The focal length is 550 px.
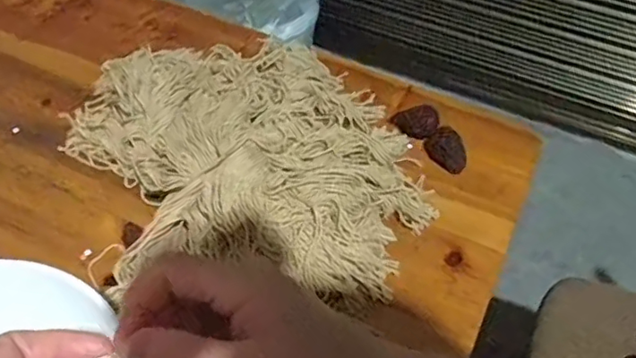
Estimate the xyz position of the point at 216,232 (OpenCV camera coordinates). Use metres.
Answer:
(-0.076, 0.040, 0.416)

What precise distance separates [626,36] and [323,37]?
830 millimetres

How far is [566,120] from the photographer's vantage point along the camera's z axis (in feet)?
5.036

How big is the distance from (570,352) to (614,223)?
0.781 m

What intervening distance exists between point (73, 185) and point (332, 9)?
1289 mm

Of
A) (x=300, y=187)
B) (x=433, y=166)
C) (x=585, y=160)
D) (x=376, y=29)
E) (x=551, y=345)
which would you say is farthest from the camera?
(x=376, y=29)

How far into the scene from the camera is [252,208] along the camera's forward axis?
41.4 cm

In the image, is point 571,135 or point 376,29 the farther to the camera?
point 376,29

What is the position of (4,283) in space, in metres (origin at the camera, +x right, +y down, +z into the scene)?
(-0.160, 0.053, 0.282)

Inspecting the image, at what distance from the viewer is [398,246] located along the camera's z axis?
457 millimetres

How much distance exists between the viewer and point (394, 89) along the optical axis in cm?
58.7

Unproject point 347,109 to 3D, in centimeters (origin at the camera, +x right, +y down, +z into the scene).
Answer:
(2.9, -6.9, 55.4)

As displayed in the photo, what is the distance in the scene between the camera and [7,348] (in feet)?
0.754

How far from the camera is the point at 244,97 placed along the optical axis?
1.615ft

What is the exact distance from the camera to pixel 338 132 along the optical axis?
48.0 cm

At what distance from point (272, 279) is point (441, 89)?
4.920 feet

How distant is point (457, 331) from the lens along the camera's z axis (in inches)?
16.32

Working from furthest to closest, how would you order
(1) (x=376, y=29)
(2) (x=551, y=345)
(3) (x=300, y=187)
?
(1) (x=376, y=29), (2) (x=551, y=345), (3) (x=300, y=187)

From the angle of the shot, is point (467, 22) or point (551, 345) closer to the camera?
point (551, 345)

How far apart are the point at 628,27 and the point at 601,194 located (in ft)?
1.353

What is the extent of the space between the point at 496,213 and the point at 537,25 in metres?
1.022

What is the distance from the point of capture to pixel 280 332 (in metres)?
0.254

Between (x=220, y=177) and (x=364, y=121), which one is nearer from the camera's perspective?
(x=220, y=177)
